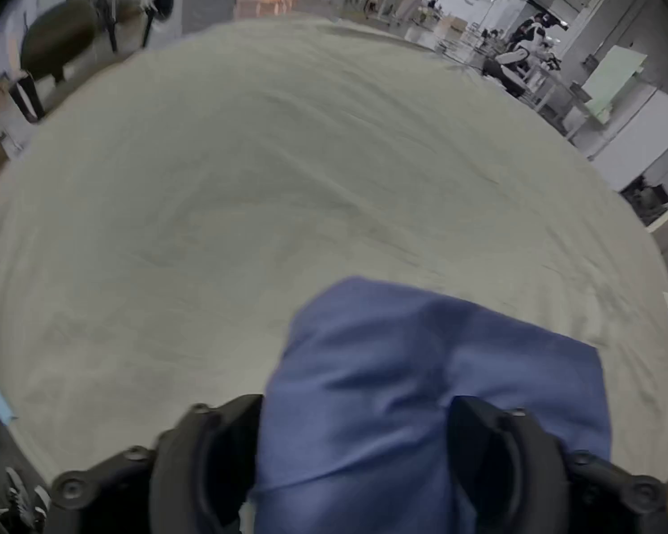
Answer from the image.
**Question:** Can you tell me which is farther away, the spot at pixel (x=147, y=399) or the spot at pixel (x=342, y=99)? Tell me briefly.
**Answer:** The spot at pixel (x=342, y=99) is more distant.

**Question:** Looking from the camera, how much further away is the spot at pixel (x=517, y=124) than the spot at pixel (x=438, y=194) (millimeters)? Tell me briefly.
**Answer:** That's about 195 mm.

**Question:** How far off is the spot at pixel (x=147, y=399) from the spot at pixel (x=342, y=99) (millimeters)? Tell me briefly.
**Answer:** Best guess: 321 mm.

